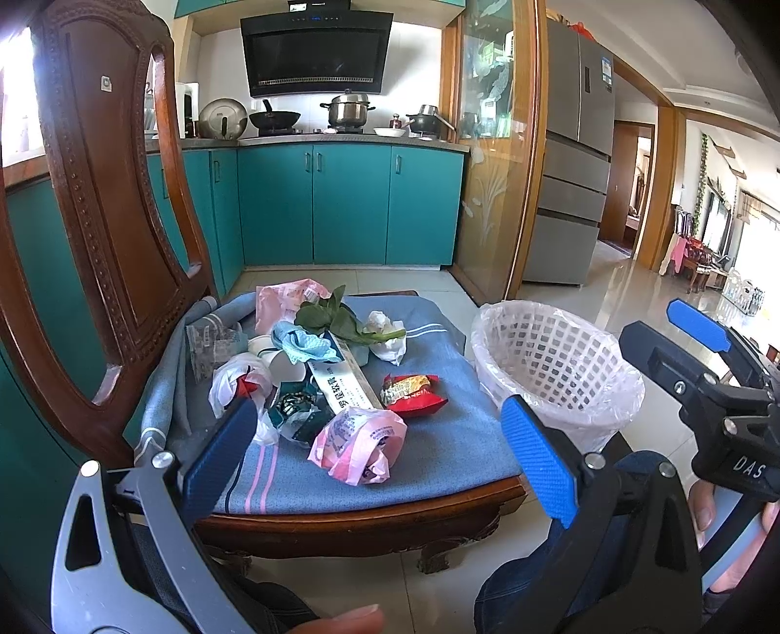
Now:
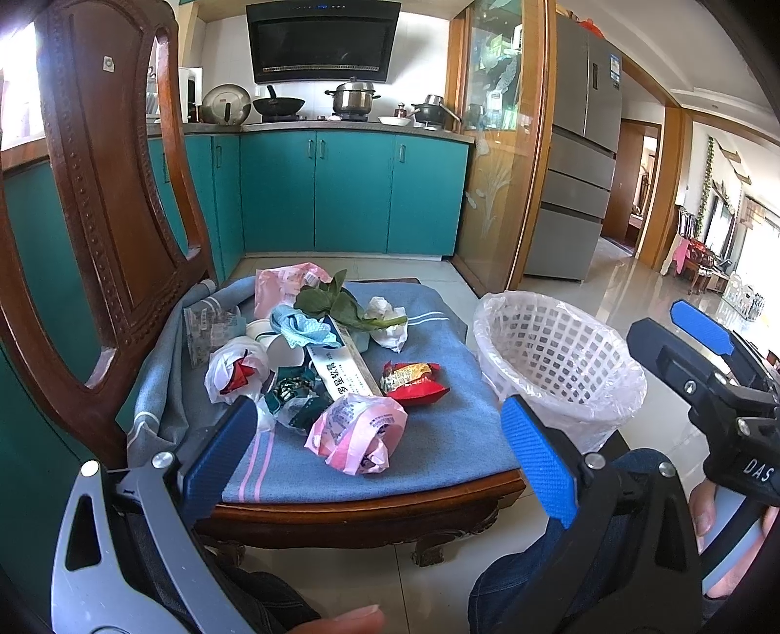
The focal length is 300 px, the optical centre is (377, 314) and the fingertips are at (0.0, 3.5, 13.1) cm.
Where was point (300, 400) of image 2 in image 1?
[302, 414]
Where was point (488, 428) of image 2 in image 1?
[488, 437]
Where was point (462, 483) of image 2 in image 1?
[463, 490]
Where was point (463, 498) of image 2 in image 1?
[465, 505]
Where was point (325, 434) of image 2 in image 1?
[327, 446]
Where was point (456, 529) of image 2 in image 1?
[460, 536]
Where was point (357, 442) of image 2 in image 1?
[358, 454]
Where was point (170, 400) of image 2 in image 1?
[176, 415]
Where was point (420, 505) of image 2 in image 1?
[423, 513]
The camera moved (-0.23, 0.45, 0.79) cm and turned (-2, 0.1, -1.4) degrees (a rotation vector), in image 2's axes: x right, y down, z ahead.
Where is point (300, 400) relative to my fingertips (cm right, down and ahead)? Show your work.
Same point in image 1: (302, 414)
Lens distortion: small
Corrected for the turn = (302, 414) rotated by (2, -0.1, 1.4) degrees = (300, 401)
Disparity in y = 401 - 400 = 1 px, too small to triangulate
Estimated depth ≈ 24.8 cm
Right of the camera ≈ -6.7 cm
Down from the camera ≈ 7.5 cm
Offset = (right, down, depth) - fingertips = (-6.7, 7.5, 24.8) - (0.0, 3.5, 13.1) = (-6.7, 4.0, 11.7) cm
Between the fingers? no
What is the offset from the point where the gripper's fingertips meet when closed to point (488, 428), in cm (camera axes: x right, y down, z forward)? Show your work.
Same point in image 1: (488, 437)
Lens distortion: too large to triangulate
Estimated depth ≈ 27.6 cm
Right of the camera ≈ 11.3 cm
Down from the camera ≈ 11.7 cm
Offset = (right, down, depth) - fingertips = (11.3, 11.7, 27.6) - (0.0, 3.5, 13.1) = (11.3, 8.2, 14.5) cm
Between the fingers? no
